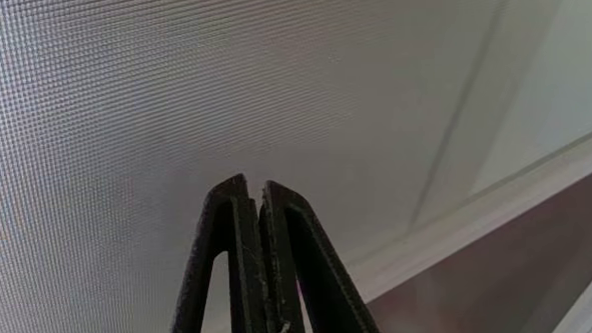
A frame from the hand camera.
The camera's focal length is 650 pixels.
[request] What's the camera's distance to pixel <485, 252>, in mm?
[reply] 614
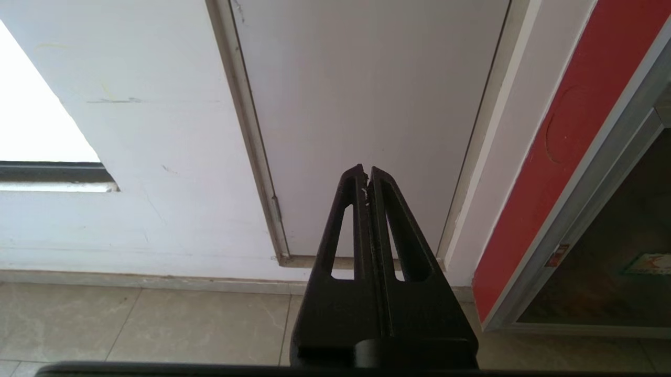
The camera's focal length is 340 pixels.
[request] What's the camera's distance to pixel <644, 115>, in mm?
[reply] 516
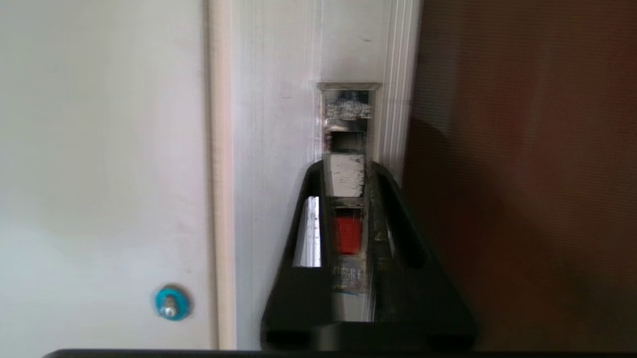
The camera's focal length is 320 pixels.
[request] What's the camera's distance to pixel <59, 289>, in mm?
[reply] 429
